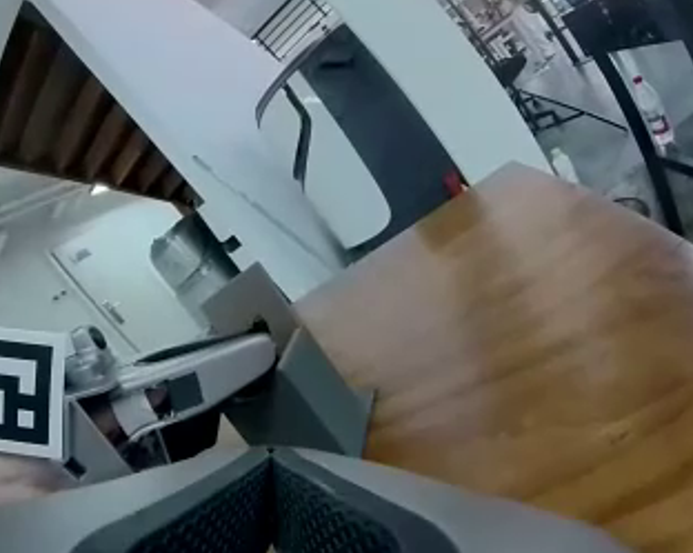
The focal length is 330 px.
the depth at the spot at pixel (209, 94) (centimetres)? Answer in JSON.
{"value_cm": 159.4}

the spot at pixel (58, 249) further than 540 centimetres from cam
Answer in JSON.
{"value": false}

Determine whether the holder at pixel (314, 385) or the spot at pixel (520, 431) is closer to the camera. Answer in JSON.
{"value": "spot at pixel (520, 431)"}

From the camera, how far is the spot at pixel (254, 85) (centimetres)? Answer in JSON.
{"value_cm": 228.8}

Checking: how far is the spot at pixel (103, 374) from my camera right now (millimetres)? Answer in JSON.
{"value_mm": 149}

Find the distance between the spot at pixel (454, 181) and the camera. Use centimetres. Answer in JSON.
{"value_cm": 127.8}

